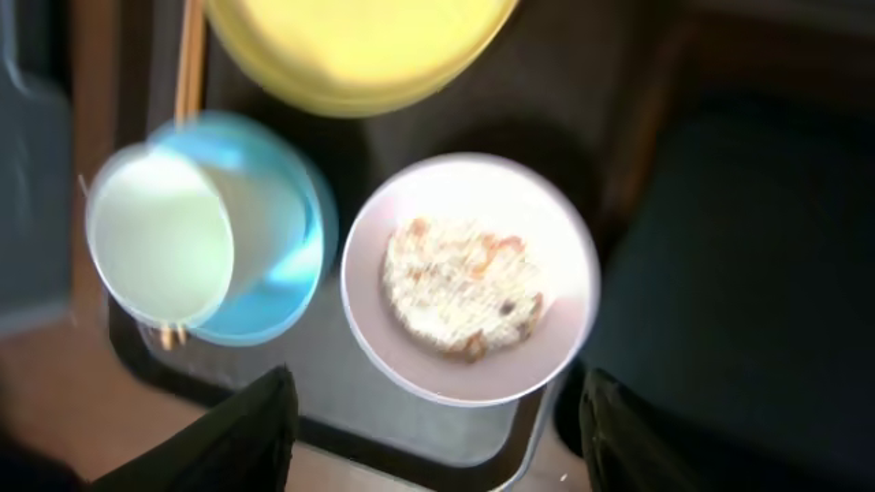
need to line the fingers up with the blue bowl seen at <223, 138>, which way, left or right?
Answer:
left
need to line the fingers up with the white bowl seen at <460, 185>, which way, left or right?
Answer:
right
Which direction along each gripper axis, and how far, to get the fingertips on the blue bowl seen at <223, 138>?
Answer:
Go 0.107 metres to the left, 0.027 metres up and 0.152 metres forward.
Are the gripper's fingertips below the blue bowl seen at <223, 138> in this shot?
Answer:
Yes.
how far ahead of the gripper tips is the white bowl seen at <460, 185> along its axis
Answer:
Estimated 0.144 metres.
